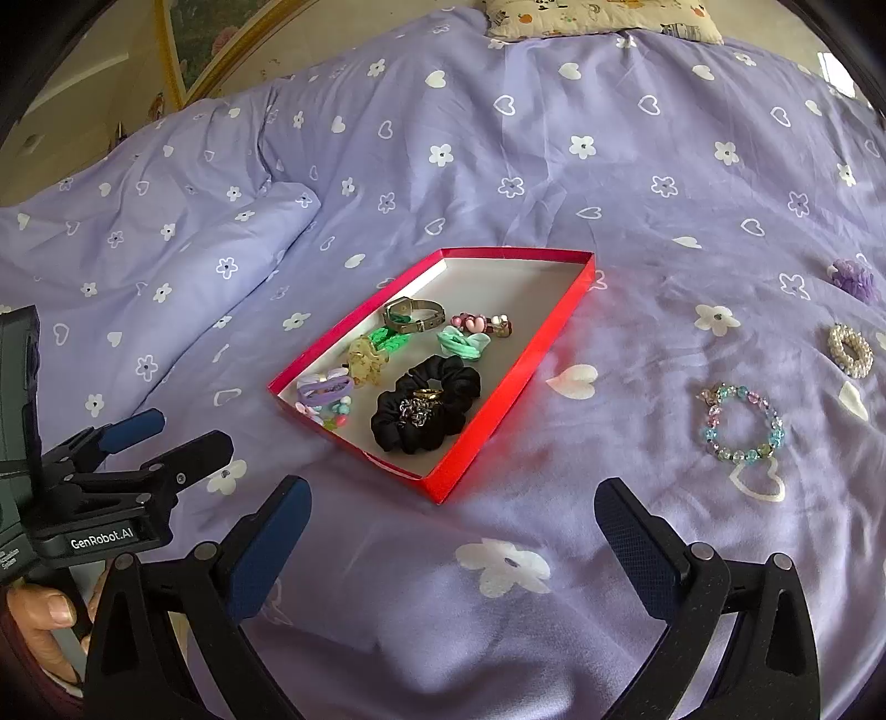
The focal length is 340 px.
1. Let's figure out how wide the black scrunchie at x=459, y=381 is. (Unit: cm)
8.3 cm
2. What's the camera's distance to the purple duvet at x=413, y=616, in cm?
11.0 cm
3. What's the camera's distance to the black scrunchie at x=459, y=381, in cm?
23.4 cm
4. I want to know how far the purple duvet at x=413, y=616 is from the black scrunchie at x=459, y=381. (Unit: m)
0.155 m
